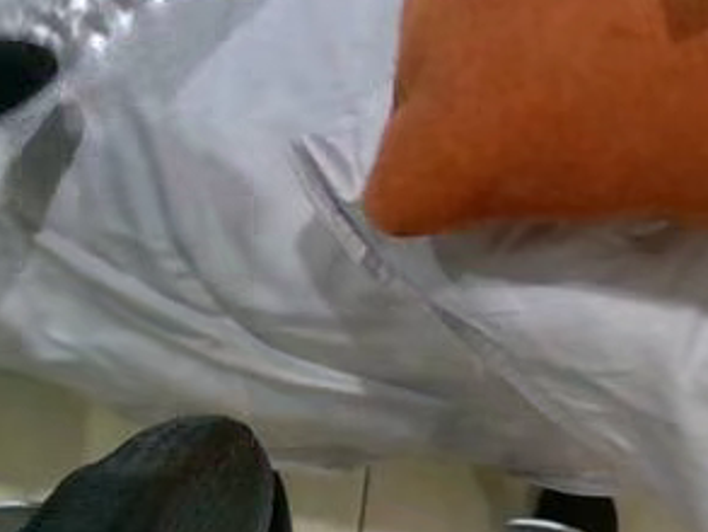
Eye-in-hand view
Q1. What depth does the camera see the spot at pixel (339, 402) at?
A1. ~442 millimeters

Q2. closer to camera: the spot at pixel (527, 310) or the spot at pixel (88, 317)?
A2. the spot at pixel (527, 310)

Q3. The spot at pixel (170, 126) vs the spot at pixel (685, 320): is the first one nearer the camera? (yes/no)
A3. no

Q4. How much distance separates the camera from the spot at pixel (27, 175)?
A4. ~405 millimeters

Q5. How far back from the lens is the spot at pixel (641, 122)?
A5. ~222 millimeters

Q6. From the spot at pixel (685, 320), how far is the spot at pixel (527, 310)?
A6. ~48 millimeters

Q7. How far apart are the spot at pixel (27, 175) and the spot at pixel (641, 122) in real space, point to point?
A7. ~264 millimeters

